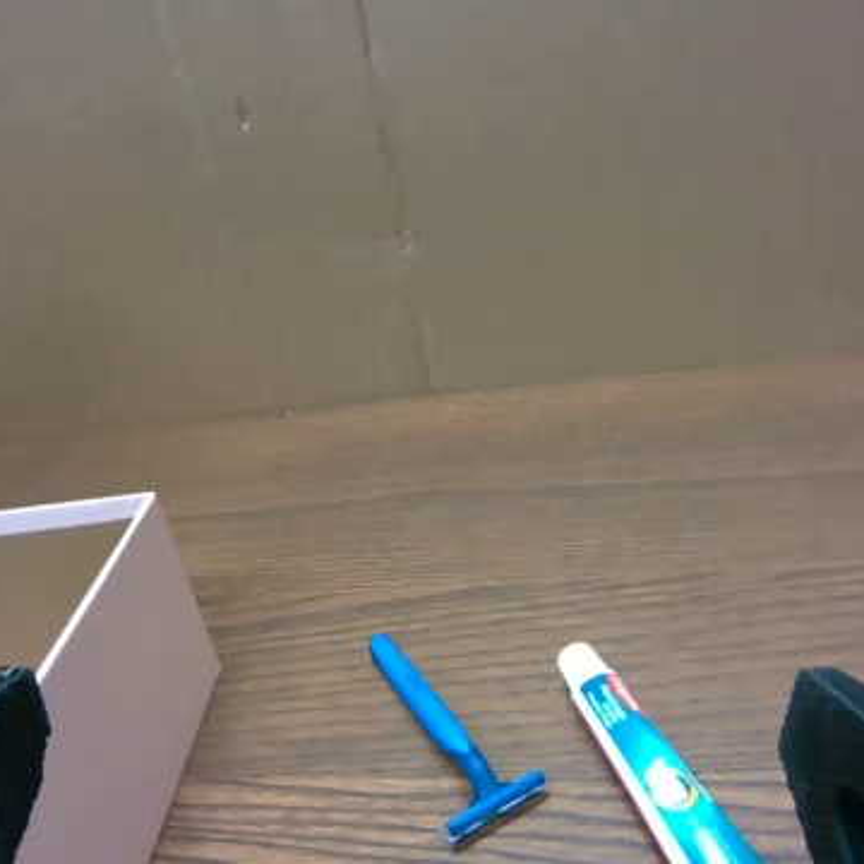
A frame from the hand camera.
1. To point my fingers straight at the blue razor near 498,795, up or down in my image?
Down.
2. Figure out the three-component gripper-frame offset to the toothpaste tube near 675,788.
Right 9.2 cm, down 14.9 cm and forward 11.7 cm.
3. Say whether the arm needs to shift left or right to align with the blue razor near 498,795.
Right.
